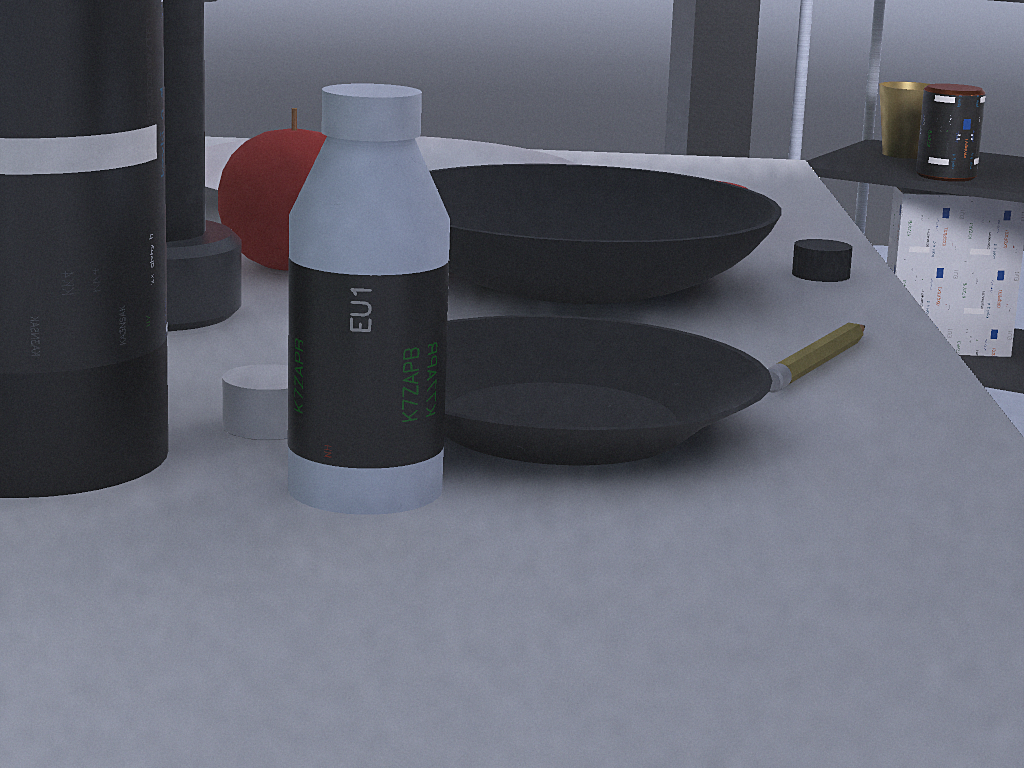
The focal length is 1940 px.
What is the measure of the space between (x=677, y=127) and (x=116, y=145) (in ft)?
5.66

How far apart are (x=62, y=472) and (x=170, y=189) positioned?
8.59 inches

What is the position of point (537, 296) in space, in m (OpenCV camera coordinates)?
(0.011, -0.039, 0.856)

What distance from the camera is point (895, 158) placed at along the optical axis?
2514 mm

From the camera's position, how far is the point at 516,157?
3.764ft

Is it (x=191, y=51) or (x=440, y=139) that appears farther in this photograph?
(x=440, y=139)

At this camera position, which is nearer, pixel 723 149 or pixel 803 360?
pixel 803 360

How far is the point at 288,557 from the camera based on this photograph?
1.841 ft

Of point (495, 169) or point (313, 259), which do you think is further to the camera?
point (495, 169)

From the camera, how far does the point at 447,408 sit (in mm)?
694

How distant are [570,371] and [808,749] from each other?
0.974 ft

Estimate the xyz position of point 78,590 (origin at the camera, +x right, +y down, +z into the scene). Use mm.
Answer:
(-119, 57, 532)

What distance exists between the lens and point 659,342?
2.421 ft

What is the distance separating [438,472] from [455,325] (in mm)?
138

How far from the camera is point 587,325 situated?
2.464 ft

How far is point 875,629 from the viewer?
0.53 metres

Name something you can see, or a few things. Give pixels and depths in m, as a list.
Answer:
- pencil [814, 355]: 0.770 m

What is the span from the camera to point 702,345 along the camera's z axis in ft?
2.39
